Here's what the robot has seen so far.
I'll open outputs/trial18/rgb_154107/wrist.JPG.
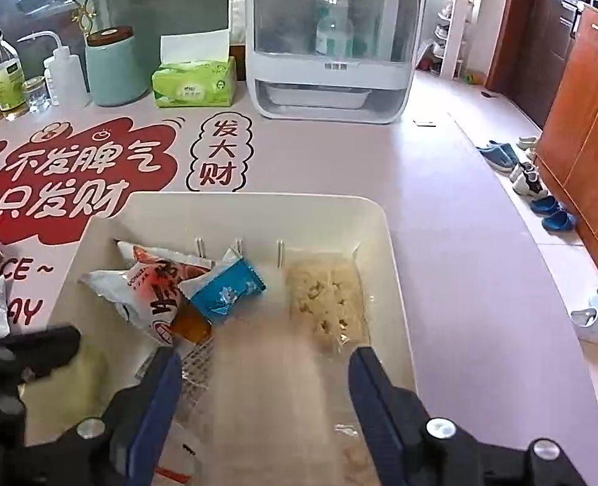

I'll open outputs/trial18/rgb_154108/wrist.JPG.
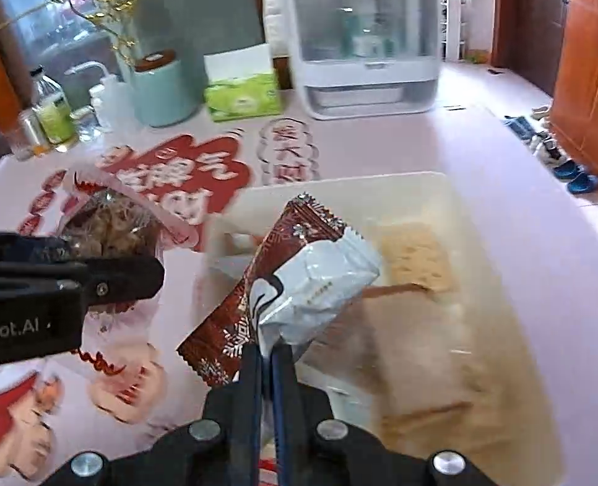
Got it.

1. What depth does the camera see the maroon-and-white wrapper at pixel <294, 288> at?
12.9 centimeters
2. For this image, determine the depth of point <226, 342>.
13.8 centimeters
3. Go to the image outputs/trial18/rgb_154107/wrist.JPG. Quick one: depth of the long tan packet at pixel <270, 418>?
19.4 centimeters
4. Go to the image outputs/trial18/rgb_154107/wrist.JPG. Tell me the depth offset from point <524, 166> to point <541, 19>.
32.9 centimeters
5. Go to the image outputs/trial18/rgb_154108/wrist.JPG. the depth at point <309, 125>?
62.3 centimeters
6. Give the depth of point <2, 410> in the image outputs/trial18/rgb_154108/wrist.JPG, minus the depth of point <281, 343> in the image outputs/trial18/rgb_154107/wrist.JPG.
5.4 centimeters
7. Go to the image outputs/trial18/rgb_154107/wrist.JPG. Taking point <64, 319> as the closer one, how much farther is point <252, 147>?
28.4 centimeters
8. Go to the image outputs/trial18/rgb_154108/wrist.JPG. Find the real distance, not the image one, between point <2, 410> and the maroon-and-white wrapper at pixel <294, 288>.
39.9 centimeters
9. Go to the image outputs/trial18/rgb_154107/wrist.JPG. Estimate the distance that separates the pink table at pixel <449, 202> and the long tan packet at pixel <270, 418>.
37.0 centimeters
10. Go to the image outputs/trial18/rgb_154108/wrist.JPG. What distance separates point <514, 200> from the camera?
45.5 centimeters
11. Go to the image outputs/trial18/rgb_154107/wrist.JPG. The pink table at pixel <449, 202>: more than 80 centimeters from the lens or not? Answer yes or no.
No
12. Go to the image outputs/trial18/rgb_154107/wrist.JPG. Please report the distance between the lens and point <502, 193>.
48.5 centimeters
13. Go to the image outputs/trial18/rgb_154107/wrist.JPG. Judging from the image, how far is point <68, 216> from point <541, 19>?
321.0 centimeters
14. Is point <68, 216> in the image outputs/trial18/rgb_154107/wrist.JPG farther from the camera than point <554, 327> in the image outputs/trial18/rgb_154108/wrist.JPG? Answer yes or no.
Yes
